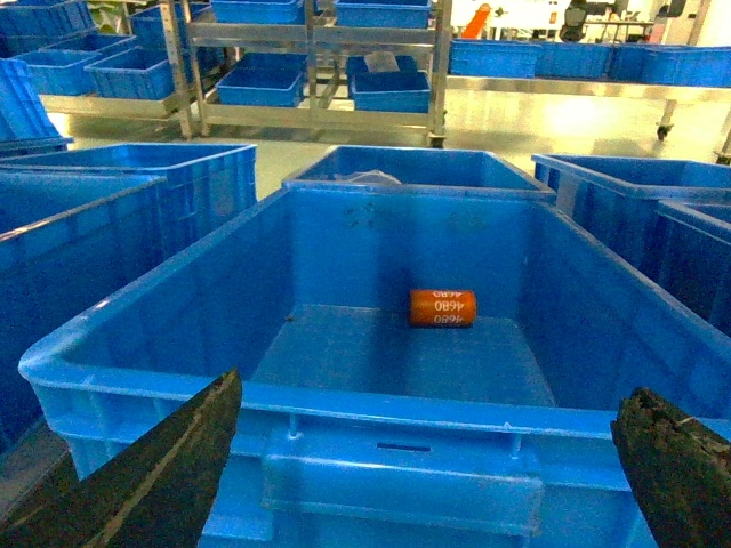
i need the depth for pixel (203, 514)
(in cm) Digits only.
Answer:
9.2
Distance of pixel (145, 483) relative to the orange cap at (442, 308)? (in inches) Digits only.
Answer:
19.1
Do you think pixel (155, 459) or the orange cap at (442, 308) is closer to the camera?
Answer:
pixel (155, 459)
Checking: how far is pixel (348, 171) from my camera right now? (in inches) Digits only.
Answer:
38.4
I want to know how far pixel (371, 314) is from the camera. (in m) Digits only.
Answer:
0.582
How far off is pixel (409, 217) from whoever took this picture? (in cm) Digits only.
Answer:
55.3
